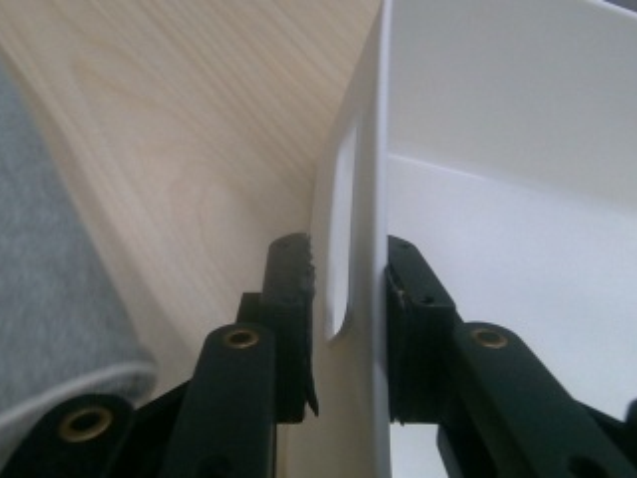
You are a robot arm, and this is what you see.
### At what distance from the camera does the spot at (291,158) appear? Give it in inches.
Somewhere near 8.2 inches.

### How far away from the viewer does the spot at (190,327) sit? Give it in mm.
The spot at (190,327) sits about 162 millimeters away.

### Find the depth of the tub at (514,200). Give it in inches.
I'd estimate 9.4 inches.

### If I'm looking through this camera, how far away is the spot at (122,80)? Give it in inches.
About 7.8 inches from the camera.

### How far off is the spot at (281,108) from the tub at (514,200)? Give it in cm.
~13.5 centimeters

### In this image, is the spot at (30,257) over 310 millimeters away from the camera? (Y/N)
N

